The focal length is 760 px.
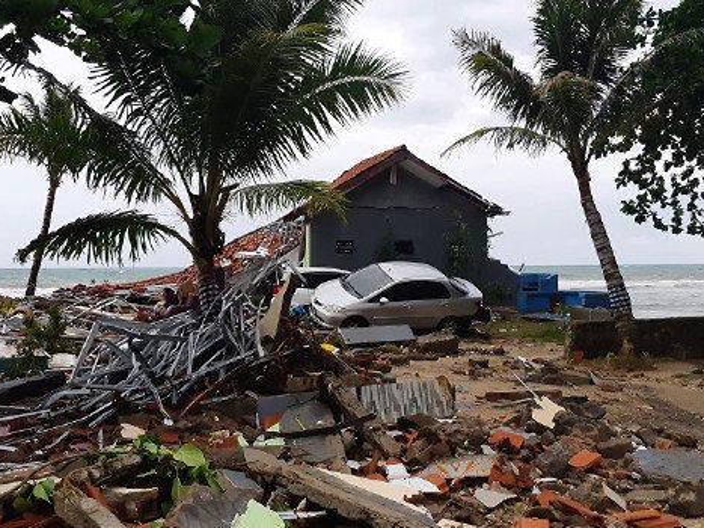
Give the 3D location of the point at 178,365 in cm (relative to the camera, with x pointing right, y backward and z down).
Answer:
(-169, -738, 99)

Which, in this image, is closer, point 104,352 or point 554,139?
point 104,352

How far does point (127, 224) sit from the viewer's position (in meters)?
9.62

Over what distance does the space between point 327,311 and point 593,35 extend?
820 centimetres

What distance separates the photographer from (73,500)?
3708 millimetres

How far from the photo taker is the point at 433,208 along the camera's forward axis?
22406 millimetres

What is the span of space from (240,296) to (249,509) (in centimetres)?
463

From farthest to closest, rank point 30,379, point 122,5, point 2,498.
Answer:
point 30,379
point 122,5
point 2,498

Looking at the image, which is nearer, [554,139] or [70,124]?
[70,124]

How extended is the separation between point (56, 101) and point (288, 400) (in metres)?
5.72

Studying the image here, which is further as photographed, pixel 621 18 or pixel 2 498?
pixel 621 18

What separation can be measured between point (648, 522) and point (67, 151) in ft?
25.3

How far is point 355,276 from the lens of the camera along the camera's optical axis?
16.5 meters

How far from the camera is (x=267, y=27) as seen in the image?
10697 mm

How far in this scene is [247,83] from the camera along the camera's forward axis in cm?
938

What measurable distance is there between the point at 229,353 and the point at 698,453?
14.3 ft

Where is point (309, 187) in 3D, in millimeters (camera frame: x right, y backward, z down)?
(-605, -10901, -1088)

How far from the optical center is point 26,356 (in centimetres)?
886

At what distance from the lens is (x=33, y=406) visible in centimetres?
693

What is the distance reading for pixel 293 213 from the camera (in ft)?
72.2

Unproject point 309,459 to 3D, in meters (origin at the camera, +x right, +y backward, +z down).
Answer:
(-0.31, -5.51, 1.41)

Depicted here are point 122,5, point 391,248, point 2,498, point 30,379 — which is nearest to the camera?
point 2,498

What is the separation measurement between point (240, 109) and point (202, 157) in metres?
0.93
